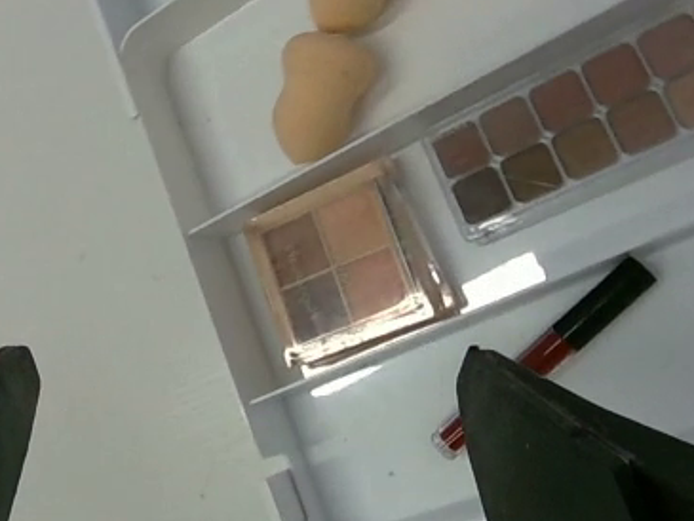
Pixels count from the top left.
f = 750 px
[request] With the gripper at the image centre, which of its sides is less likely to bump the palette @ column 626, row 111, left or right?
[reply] Left
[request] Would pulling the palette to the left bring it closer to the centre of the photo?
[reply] Yes
